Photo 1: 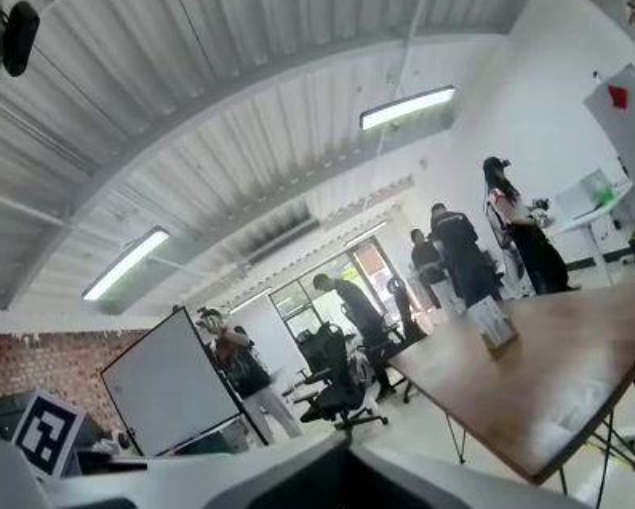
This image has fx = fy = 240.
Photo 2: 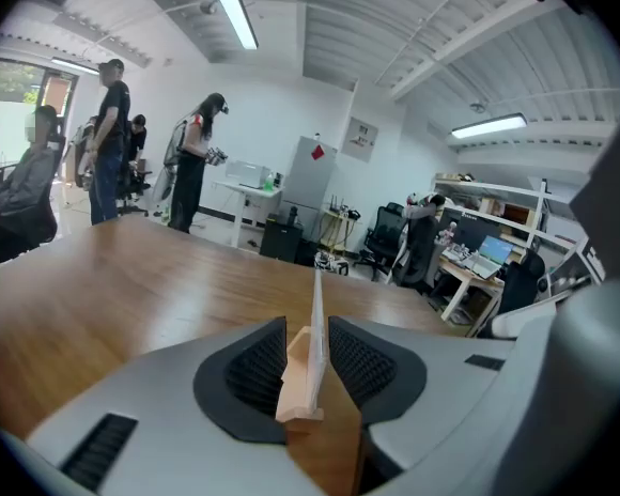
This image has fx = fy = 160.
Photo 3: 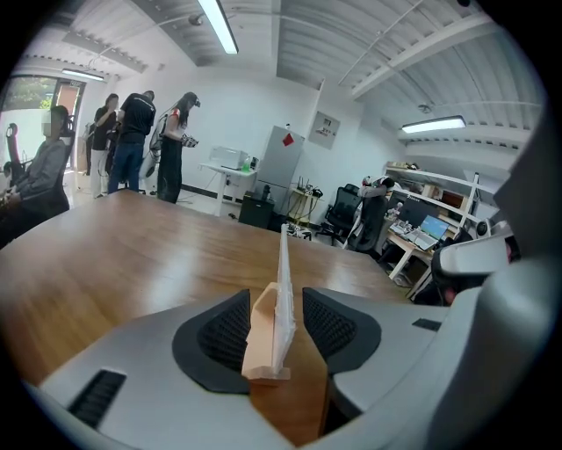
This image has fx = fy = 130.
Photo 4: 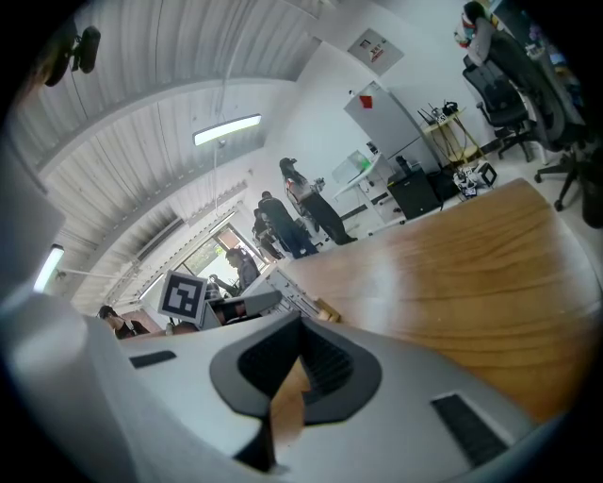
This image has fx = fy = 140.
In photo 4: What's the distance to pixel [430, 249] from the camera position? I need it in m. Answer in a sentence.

The distance from the camera to pixel [430, 249] is 0.21 meters.

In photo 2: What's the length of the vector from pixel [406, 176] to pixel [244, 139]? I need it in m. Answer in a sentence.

The real-world distance between pixel [406, 176] and pixel [244, 139] is approximately 2.86 meters.

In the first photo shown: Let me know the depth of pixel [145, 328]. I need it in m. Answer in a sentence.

Judging by eye, pixel [145, 328] is 3.82 meters from the camera.

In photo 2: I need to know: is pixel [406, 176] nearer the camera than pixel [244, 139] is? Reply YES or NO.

NO

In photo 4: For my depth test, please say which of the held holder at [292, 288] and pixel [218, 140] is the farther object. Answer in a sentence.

Ranking the held holder at [292, 288] and pixel [218, 140] by depth, the farther comes out as pixel [218, 140].

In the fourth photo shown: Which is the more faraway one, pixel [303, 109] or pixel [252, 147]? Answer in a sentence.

Comparing pixel [252, 147] and pixel [303, 109], the more distant object is pixel [252, 147].

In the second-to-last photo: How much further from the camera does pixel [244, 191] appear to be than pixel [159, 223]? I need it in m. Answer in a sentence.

Measured from the camera, pixel [244, 191] sits behind pixel [159, 223] by 2.30 meters.

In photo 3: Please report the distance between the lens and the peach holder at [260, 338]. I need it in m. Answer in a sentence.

Looking through the camera, the peach holder at [260, 338] is about 0.13 meters away.

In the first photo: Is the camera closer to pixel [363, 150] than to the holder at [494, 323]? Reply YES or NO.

NO

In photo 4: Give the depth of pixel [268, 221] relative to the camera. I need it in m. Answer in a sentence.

From where the picture was taken, pixel [268, 221] is about 2.27 meters away.

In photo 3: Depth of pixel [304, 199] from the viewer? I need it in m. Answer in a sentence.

Looking through the camera, pixel [304, 199] is about 2.25 meters away.

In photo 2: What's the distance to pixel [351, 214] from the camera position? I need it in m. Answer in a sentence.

Measured from the camera, pixel [351, 214] is 2.13 meters away.

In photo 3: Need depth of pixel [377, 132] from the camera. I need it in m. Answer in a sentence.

Measured from the camera, pixel [377, 132] is 2.21 meters away.

